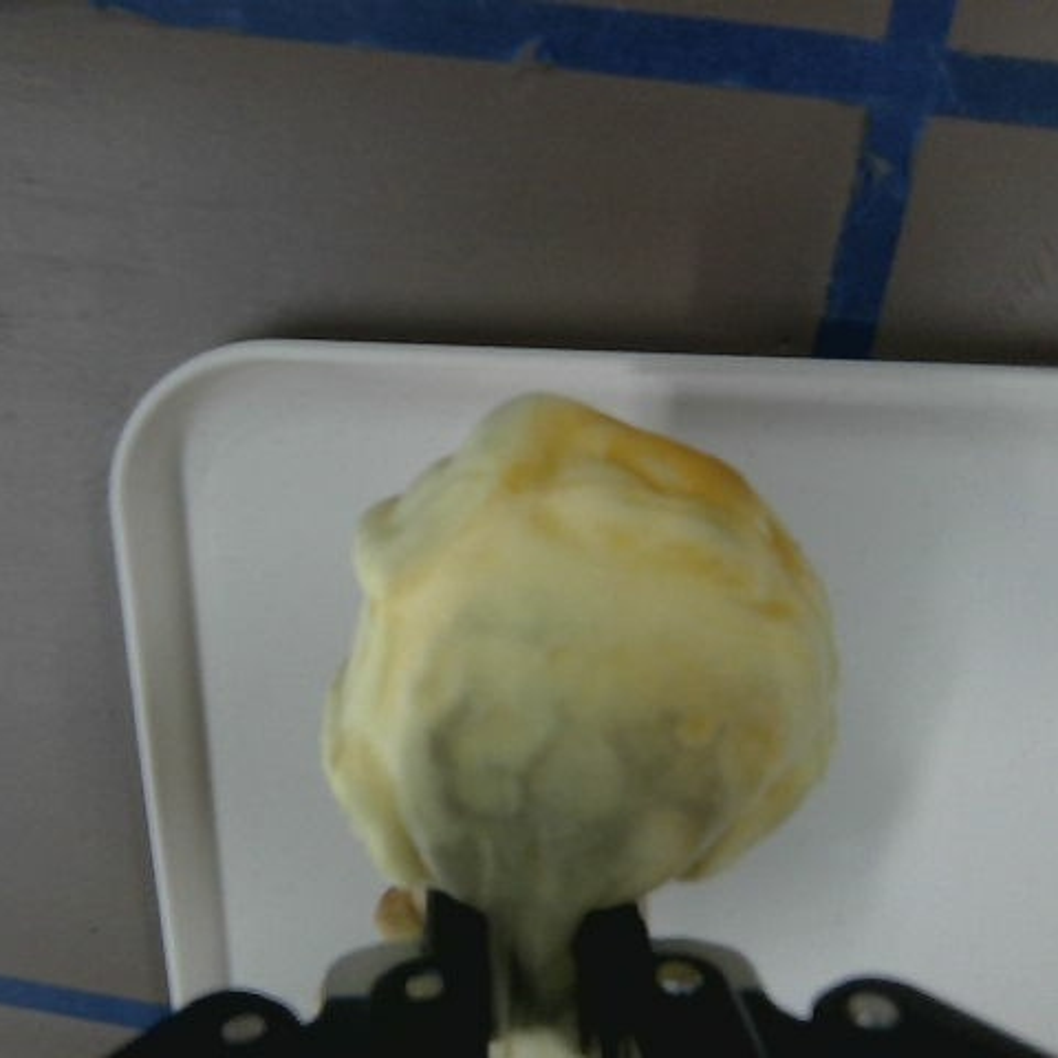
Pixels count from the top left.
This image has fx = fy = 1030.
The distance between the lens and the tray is 20.7 centimeters.
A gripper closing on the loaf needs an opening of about 7.6 centimeters.
